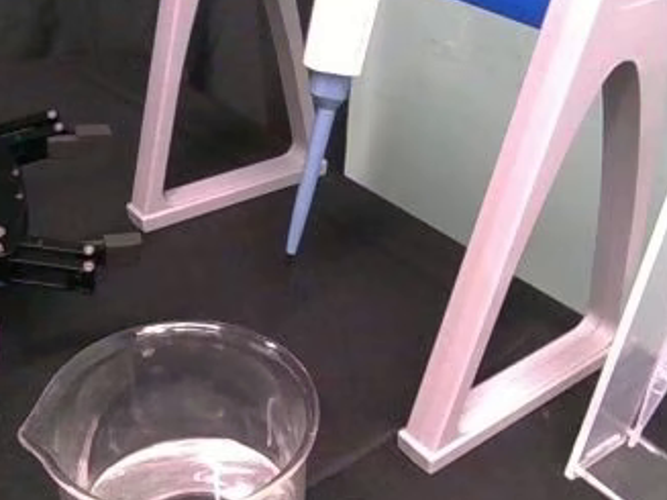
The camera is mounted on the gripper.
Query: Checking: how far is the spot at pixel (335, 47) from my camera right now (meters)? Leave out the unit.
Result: 0.383
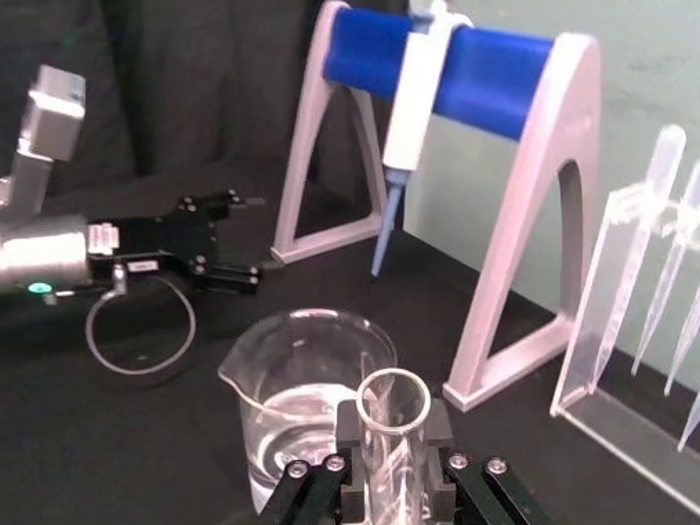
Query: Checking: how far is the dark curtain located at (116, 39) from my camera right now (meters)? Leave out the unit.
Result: 0.744
